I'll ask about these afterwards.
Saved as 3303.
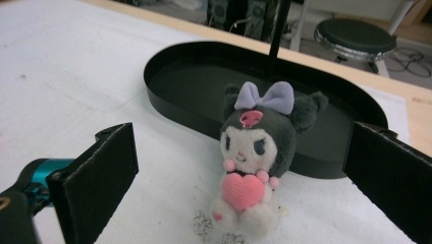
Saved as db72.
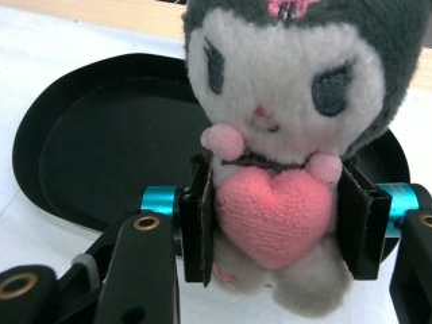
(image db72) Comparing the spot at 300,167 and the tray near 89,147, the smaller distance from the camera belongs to the spot at 300,167.
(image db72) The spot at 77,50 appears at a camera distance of 12.7 inches.
